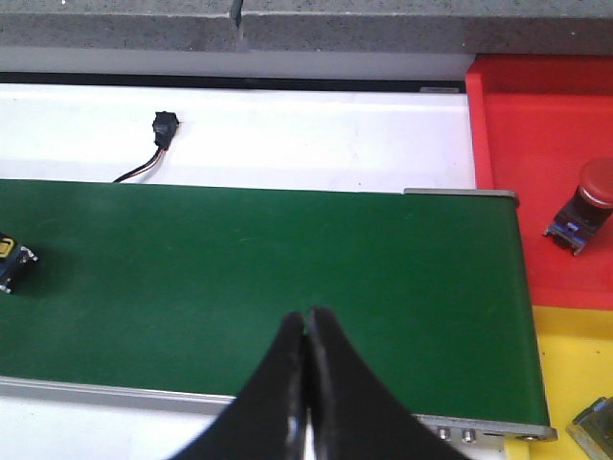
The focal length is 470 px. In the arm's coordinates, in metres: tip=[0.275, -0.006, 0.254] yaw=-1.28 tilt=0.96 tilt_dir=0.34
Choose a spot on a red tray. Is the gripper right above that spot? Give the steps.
Red tray: at (541, 109)
Spot straight below the gripper: (336, 456)
Offset right in the image ~ 0.205 m
Offset up in the image ~ 0.298 m
Image right, in the arm's axes = (cos(yaw), sin(yaw)) = (cos(-1.28), sin(-1.28)) = (0.287, -0.958)
Image up, in the arm's axes = (-sin(yaw), cos(yaw)) = (0.958, 0.287)
Move = offset right * image right + offset up * image up = 0.205 * (0.287, -0.958) + 0.298 * (0.958, 0.287) = (0.344, -0.111) m
Target = tip + move = (0.275, -0.006) + (0.344, -0.111) = (0.619, -0.117) m
Distance to move = sqrt(0.344**2 + (-0.111)**2) = 0.361 m
Lined up (within 0.02 m)? 0.361 >= 0.02, so no
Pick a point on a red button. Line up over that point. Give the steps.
Red button: at (597, 172)
Spot straight below the gripper: (336, 456)
Offset right in the image ~ 0.184 m
Offset up in the image ~ 0.167 m
Image right, in the arm's axes = (cos(yaw), sin(yaw)) = (cos(-1.28), sin(-1.28)) = (0.287, -0.958)
Image up, in the arm's axes = (-sin(yaw), cos(yaw)) = (0.958, 0.287)
Move = offset right * image right + offset up * image up = 0.184 * (0.287, -0.958) + 0.167 * (0.958, 0.287) = (0.213, -0.128) m
Target = tip + move = (0.275, -0.006) + (0.213, -0.128) = (0.488, -0.134) m
Distance to move = sqrt(0.213**2 + (-0.128)**2) = 0.249 m
Lined up already (within 0.02 m)? 0.249 >= 0.02, so no
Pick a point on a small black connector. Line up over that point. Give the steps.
Small black connector: at (167, 122)
Spot straight below the gripper: (336, 456)
Offset right in the image ~ -0.155 m
Offset up in the image ~ 0.306 m
Image right, in the arm's axes = (cos(yaw), sin(yaw)) = (cos(-1.28), sin(-1.28)) = (0.287, -0.958)
Image up, in the arm's axes = (-sin(yaw), cos(yaw)) = (0.958, 0.287)
Move = offset right * image right + offset up * image up = -0.155 * (0.287, -0.958) + 0.306 * (0.958, 0.287) = (0.249, 0.236) m
Target = tip + move = (0.275, -0.006) + (0.249, 0.236) = (0.524, 0.230) m
Distance to move = sqrt(0.249**2 + 0.236**2) = 0.343 m
Lined up already (within 0.02 m)? 0.343 >= 0.02, so no
